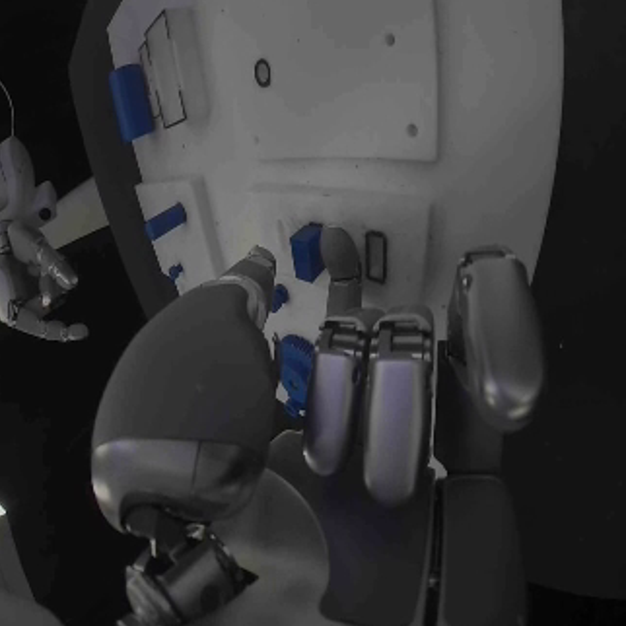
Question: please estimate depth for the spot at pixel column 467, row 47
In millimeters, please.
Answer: 69 mm from the camera.

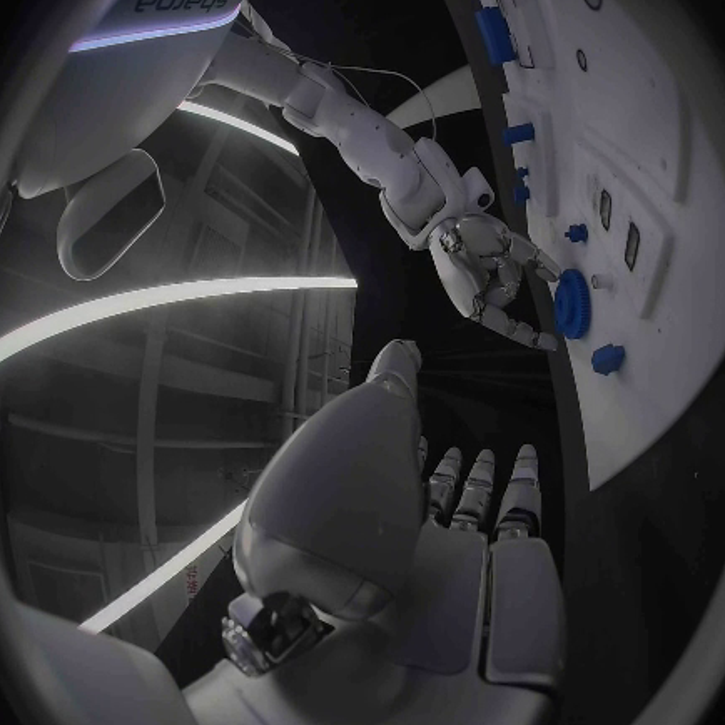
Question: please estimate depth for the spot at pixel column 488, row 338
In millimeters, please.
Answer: 1022 mm from the camera.

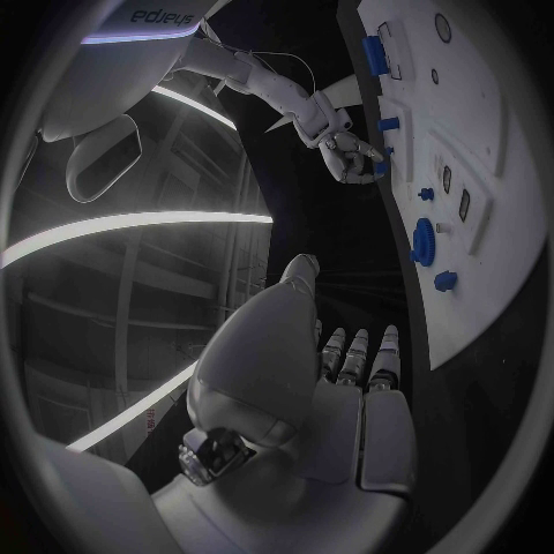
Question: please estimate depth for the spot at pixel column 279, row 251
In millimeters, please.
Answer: 1569 mm from the camera.

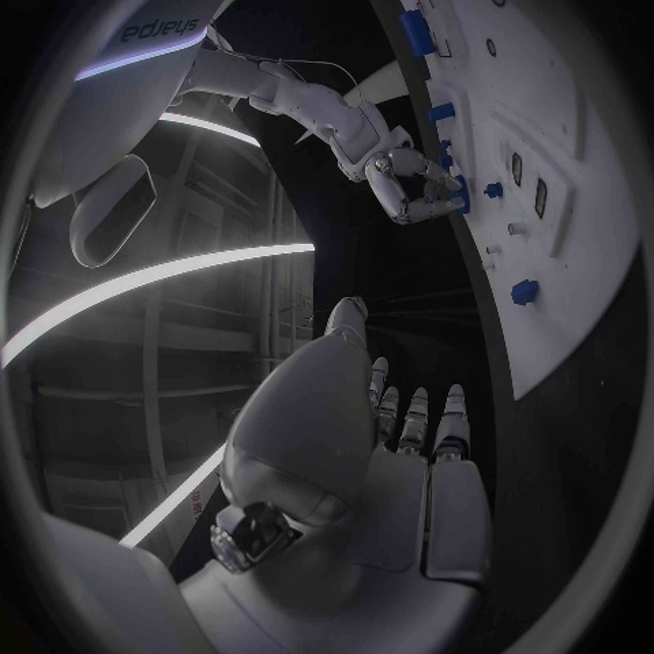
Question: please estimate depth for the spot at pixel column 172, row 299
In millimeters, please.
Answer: 1634 mm from the camera.

